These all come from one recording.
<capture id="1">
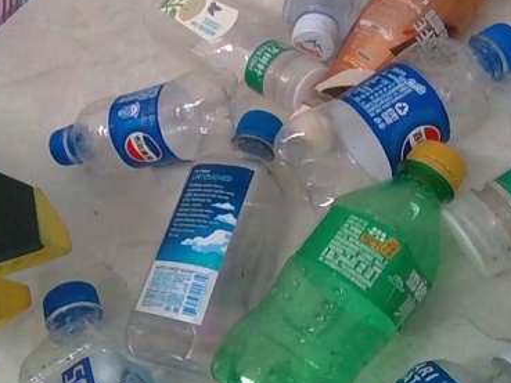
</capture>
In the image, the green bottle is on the right.
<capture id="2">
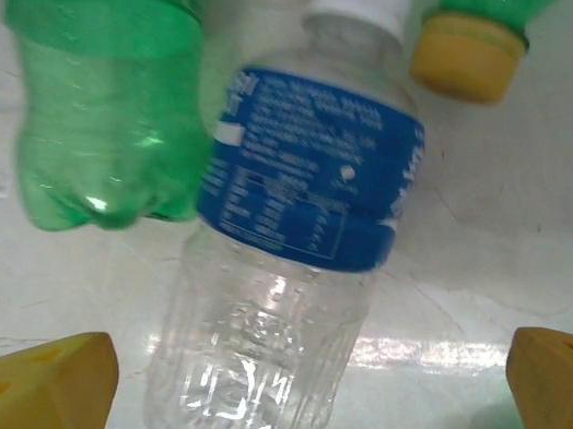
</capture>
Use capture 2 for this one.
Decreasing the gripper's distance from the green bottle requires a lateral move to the left.
